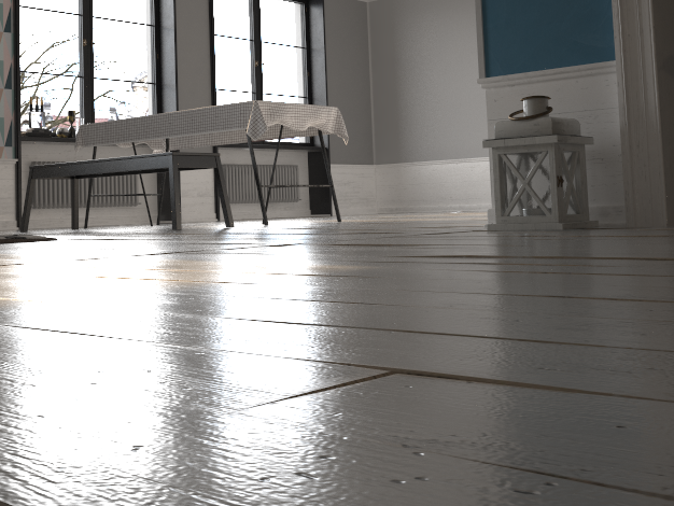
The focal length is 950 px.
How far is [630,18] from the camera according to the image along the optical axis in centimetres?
339

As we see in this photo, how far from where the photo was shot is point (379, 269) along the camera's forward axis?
1.58 meters

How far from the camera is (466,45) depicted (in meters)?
10.8

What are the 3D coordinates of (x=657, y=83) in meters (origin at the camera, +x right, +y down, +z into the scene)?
(1.11, -0.59, 3.36)

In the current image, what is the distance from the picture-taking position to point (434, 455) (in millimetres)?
418

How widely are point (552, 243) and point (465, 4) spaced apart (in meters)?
8.88

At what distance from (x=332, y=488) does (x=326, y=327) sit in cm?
49

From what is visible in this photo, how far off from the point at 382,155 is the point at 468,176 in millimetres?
1231

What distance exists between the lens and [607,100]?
3507 mm

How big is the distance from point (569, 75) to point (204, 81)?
6442mm

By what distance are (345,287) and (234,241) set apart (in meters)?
1.95

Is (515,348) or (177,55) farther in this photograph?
(177,55)

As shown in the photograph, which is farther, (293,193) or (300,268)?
(293,193)

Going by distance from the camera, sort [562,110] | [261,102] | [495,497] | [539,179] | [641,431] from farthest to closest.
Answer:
[261,102] > [562,110] > [539,179] > [641,431] > [495,497]

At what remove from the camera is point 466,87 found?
10.8 metres

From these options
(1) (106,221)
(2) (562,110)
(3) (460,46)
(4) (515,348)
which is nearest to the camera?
(4) (515,348)

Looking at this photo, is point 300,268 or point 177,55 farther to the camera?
point 177,55

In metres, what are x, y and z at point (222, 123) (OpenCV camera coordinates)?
(-0.73, -0.83, 6.04)

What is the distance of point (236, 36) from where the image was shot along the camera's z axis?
5271 cm

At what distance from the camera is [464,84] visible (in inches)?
426

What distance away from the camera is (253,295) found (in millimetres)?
1181

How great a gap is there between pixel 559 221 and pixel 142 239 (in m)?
1.58

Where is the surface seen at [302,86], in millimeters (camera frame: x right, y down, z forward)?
(-409, -1973, 11219)
